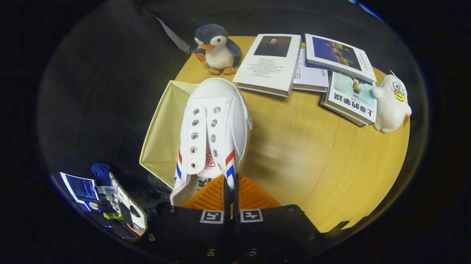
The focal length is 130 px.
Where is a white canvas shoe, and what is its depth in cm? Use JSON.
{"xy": [211, 129], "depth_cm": 14.0}
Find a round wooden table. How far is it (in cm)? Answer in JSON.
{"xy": [313, 154], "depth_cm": 30.8}
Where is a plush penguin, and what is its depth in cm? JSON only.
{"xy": [216, 48], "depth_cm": 34.7}
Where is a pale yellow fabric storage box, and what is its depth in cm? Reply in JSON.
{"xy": [162, 134], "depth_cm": 34.1}
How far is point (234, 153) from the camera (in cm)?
13.0
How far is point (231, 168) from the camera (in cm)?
12.3
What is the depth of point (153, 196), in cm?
107.9
